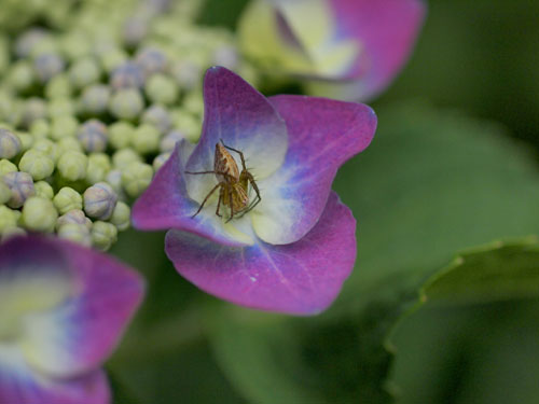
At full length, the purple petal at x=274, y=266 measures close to 22mm.
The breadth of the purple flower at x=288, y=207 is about 27mm.
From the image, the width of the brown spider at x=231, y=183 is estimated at 9mm.
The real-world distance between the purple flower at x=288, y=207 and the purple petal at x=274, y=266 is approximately 11mm.
